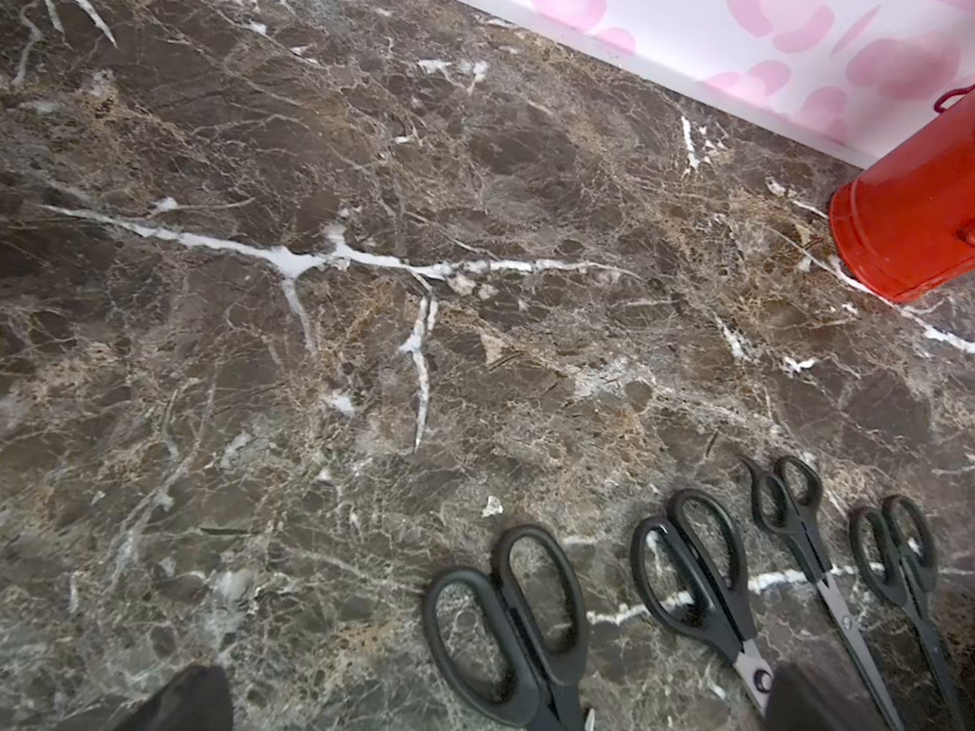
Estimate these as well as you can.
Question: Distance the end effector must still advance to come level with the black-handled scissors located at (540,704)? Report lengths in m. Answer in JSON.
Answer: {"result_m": 0.093}

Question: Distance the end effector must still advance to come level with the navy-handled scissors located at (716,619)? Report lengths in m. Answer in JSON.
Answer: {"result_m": 0.132}

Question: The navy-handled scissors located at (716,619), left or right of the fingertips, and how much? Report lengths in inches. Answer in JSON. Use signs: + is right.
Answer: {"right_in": 4.2}

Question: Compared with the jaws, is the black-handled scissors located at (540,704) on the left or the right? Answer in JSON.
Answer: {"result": "right"}

